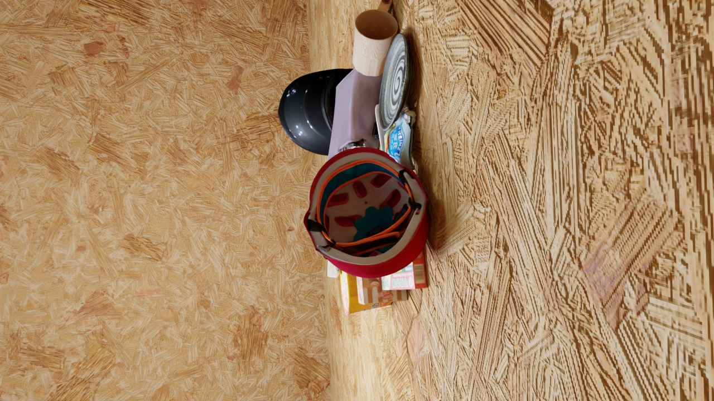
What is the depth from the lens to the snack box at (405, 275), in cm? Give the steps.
Edge pixels: (380, 278), (426, 277)
Physical span across the line of sight ~ 8.8 cm
Apparent span = sqrt((426 - 380)**2 + (278 - 277)**2) = 46 px
Focal length ~ 510 px
Depth = focal length * physical span / apparent span = 510 * 8.8 / 46 = 97.6 cm
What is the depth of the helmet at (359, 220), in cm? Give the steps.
Edge pixels: (366, 147), (366, 277)
Physical span across the line of sight ~ 22.9 cm
Apparent span = 277 - 147 = 130 px
Depth = focal length * physical span / apparent span = 510 * 22.9 / 130 = 89.8 cm
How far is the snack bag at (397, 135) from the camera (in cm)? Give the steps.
Edge pixels: (405, 107), (405, 166)
Physical span across the line of sight ~ 11.3 cm
Apparent span = 166 - 107 = 59 px
Depth = focal length * physical span / apparent span = 510 * 11.3 / 59 = 97.7 cm
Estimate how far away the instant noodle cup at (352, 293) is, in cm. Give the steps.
Edge pixels: (341, 299), (391, 299)
Physical span across the line of sight ~ 12.0 cm
Apparent span = 391 - 341 = 50 px
Depth = focal length * physical span / apparent span = 510 * 12.0 / 50 = 122.4 cm
